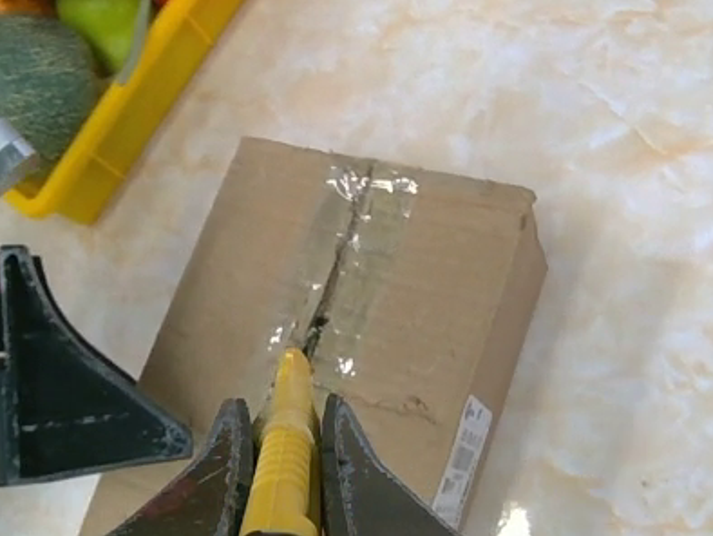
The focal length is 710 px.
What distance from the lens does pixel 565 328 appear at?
1.324ft

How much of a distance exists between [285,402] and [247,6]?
500mm

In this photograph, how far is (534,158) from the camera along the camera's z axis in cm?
44.6

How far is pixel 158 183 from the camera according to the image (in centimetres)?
54.0

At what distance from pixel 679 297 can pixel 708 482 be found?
9.7 cm

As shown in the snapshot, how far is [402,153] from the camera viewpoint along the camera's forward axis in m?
0.479

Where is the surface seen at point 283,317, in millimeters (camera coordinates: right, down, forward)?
(-37, 25, 350)

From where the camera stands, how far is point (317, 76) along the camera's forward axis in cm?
52.4

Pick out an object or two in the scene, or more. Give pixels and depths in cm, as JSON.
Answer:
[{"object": "white label", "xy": [469, 457], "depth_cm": 33.6}, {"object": "yellow cutter", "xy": [283, 444], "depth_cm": 11.3}]

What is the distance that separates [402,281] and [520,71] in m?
0.208

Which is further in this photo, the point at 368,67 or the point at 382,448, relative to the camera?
the point at 368,67

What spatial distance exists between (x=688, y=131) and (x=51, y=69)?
40.6 cm

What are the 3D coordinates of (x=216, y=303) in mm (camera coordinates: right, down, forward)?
(-73, 19, 365)

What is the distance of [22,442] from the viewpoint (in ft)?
0.931

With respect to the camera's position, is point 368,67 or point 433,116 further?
point 368,67

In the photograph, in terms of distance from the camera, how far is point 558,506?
372 millimetres

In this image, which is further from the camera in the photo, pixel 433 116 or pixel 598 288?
pixel 433 116

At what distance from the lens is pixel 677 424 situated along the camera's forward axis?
368 millimetres
